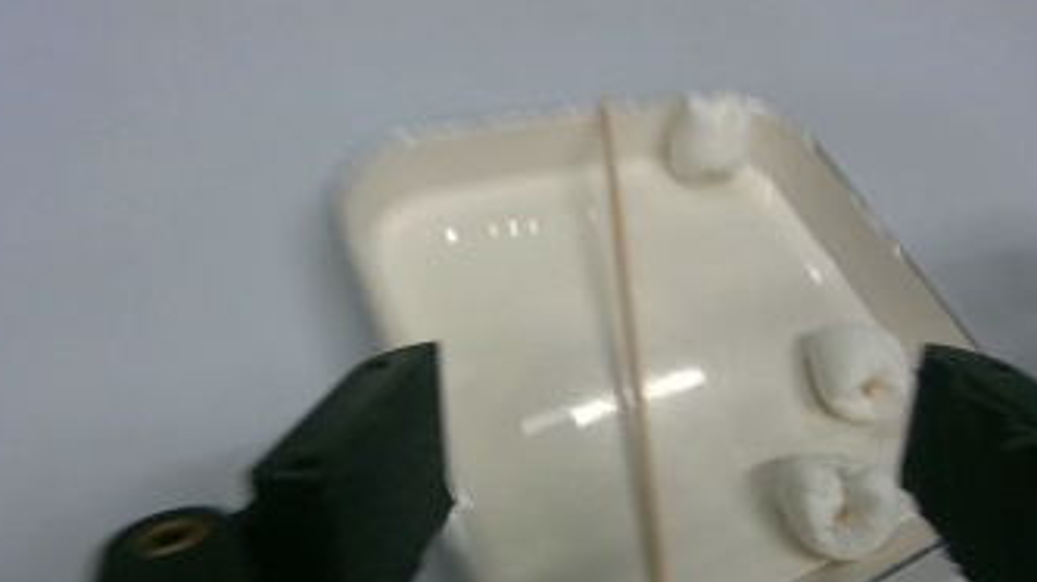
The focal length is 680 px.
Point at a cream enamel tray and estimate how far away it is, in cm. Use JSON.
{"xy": [767, 262], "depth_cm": 21.2}
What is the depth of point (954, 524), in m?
0.087
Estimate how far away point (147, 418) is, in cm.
14.5
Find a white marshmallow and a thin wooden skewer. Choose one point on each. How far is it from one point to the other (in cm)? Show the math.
White marshmallow: pixel (854, 350), depth ≈ 18.0 cm
Thin wooden skewer: pixel (643, 462), depth ≈ 16.6 cm
Gap in the image plane ≈ 6.3 cm
Depth gap = 18.0 − 16.6 = 1.4 cm
Total distance = √(gap in the image plane² + depth gap²) = √(6.3² + 1.4²) = 6.5 cm
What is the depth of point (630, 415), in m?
0.172
